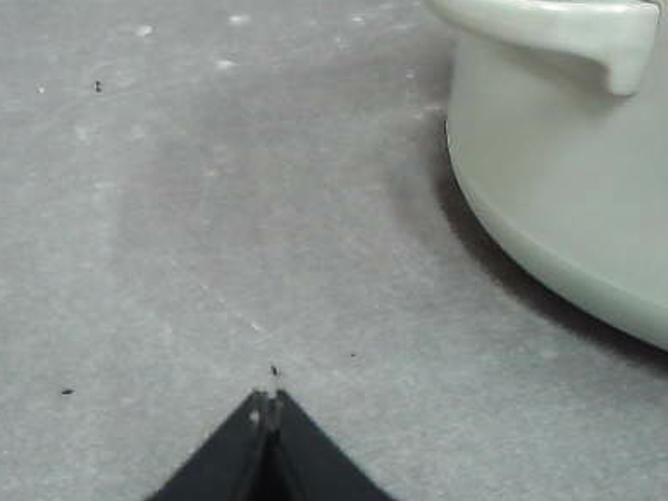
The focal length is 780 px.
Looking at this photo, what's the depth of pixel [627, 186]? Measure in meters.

~0.23 m

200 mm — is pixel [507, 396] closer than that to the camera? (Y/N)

N

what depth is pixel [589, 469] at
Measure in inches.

~9 in

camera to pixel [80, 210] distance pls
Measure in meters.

~0.35 m

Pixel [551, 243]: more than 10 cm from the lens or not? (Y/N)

Y

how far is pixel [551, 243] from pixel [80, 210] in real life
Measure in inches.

~8 in

